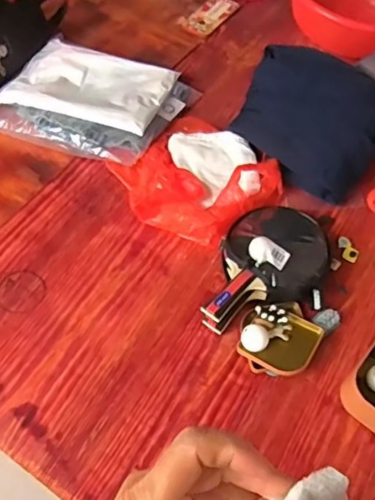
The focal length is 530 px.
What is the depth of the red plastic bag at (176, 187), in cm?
94.2
